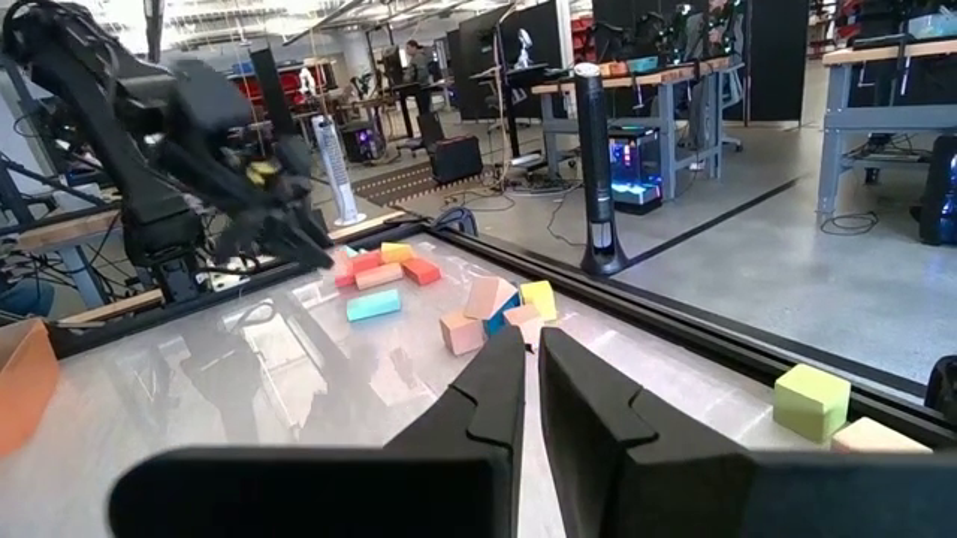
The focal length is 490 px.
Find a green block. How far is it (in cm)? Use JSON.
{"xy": [812, 393], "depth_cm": 29.2}
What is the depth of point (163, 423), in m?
0.42
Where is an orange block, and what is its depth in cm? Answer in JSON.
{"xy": [420, 269], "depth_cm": 63.4}
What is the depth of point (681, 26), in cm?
318.9
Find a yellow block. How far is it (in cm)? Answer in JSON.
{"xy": [536, 292], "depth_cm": 47.8}
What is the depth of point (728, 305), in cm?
208.7
